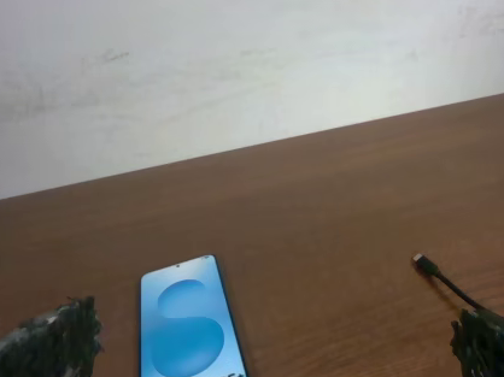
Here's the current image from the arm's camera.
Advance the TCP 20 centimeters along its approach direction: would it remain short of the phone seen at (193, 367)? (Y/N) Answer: N.
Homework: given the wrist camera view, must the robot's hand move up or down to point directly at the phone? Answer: Down.
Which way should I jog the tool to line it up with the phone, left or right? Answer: Left.
